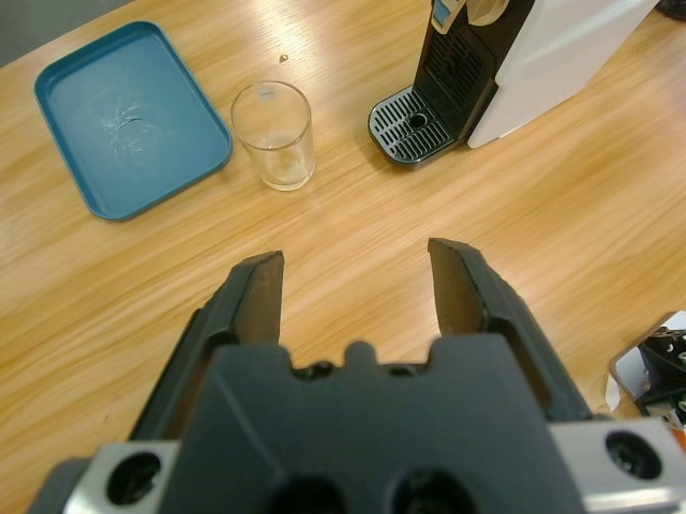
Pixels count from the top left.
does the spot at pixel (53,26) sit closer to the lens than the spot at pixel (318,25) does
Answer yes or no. No.
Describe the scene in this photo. A dark two-fingered gripper reaches over a light wooden table with its jaws open and nothing between them. Beyond it are a shallow blue tray, a clear empty glass and a black and white machine with a slotted drip grate. Part of a black and white device shows at the right edge.
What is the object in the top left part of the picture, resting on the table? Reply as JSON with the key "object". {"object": "blue tray"}
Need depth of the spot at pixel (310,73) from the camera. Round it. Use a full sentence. The depth at the spot at pixel (310,73) is 0.39 m.
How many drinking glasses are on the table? Just one.
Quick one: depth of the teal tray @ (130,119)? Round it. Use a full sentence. The camera is separated from the teal tray @ (130,119) by 0.37 m.
